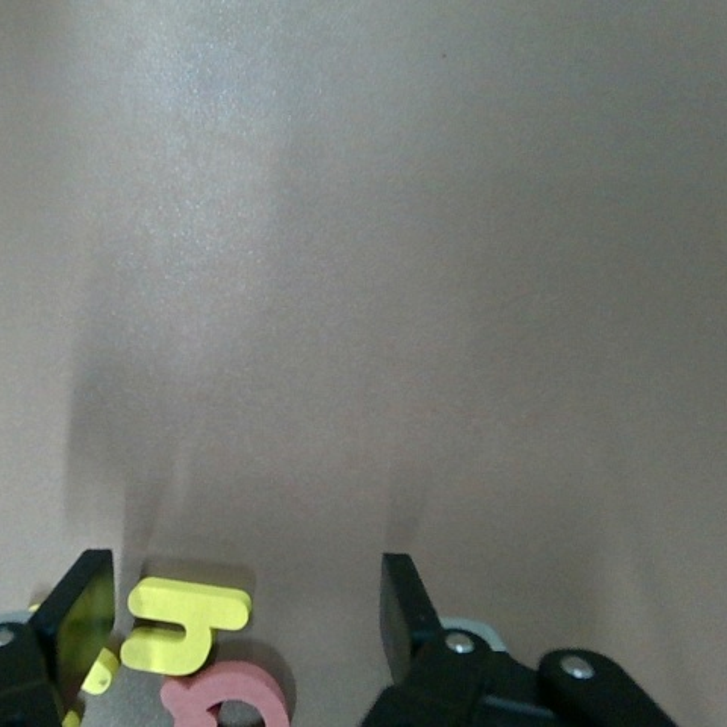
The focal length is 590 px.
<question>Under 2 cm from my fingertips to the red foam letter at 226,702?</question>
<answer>No.</answer>
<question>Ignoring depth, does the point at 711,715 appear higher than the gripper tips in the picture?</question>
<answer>No.</answer>
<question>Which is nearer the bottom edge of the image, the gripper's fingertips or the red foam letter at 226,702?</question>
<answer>The red foam letter at 226,702.</answer>
